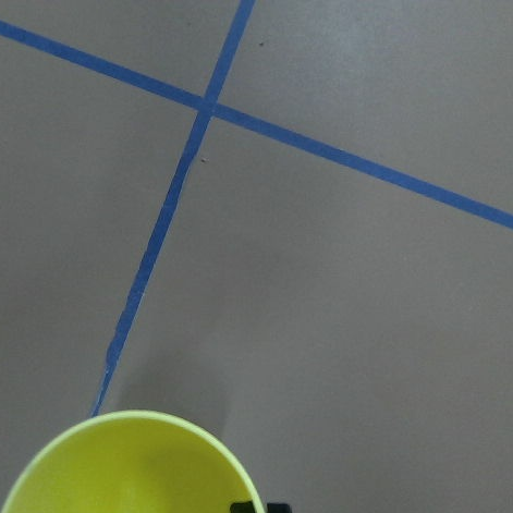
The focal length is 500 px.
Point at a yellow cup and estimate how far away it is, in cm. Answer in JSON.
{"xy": [132, 465], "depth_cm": 22.1}
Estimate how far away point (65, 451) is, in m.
0.196
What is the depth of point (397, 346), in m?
0.375
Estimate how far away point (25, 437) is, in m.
0.363
